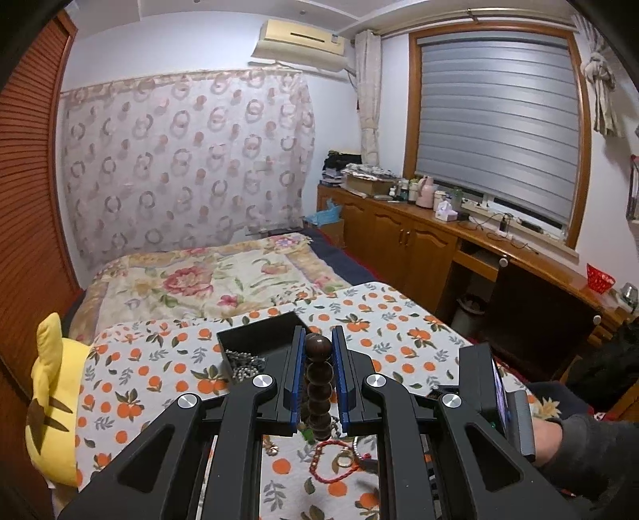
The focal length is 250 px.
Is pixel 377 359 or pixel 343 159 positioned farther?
pixel 343 159

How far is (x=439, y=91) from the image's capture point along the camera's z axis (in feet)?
4.680

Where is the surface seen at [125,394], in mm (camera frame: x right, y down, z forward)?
(-288, 181, 246)

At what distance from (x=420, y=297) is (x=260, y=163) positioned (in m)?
1.701

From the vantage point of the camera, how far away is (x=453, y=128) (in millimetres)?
1471

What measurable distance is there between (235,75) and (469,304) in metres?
2.597

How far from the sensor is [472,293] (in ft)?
5.215

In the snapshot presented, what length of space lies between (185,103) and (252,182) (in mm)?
960

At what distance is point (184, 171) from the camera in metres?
1.661

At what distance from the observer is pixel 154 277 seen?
3.455 feet

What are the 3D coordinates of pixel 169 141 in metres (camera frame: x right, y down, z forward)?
(-1.191, -1.039, 1.482)

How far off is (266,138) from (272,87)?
0.497 meters

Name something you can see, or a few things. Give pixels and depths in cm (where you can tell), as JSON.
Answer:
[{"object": "bed", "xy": [208, 280], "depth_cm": 108.6}, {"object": "yellow plush toy", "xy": [52, 396]}, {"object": "brown wooden bead bracelet", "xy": [318, 380]}]

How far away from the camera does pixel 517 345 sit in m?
0.669

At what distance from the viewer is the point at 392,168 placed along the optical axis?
6.671 feet

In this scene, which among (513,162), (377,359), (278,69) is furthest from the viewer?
(278,69)

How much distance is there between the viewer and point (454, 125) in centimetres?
144.8

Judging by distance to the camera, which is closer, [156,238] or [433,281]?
[433,281]
